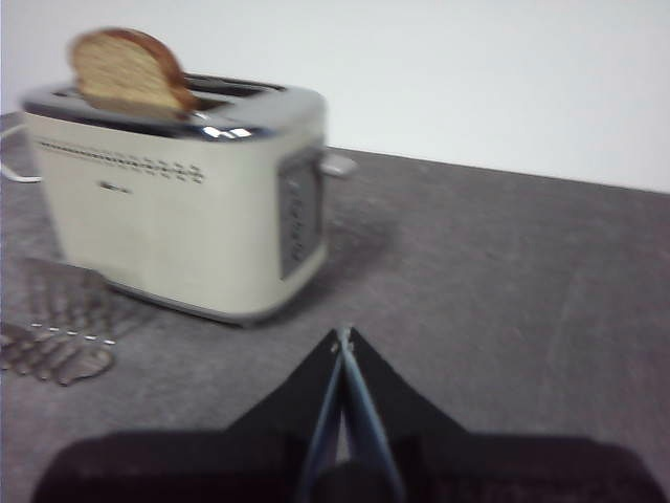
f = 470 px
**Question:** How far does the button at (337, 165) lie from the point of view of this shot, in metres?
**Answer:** 0.395 metres.

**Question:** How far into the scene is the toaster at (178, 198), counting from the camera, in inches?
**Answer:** 13.8 inches.

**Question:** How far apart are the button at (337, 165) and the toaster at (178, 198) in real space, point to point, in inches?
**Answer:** 5.1 inches.

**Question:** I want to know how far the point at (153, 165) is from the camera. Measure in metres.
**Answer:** 0.345 metres.

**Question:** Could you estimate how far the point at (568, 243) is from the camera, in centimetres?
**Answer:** 56.0 centimetres.

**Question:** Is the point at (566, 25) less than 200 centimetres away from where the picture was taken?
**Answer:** Yes.

